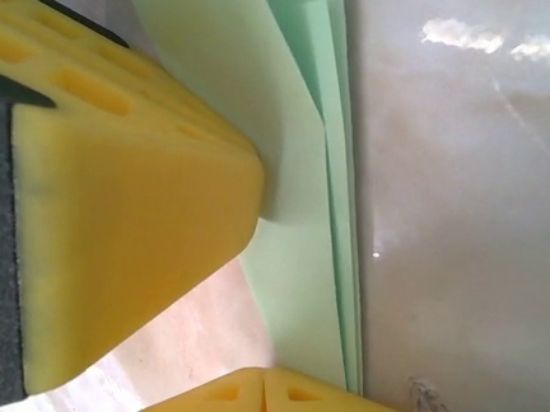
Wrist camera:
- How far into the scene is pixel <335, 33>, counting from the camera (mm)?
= 69
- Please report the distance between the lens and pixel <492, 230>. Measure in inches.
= 2.5
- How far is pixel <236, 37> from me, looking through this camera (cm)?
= 7.9
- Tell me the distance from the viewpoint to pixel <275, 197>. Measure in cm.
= 8.2
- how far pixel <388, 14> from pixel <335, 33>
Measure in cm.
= 0.8
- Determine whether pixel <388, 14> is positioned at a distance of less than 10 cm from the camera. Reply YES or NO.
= YES
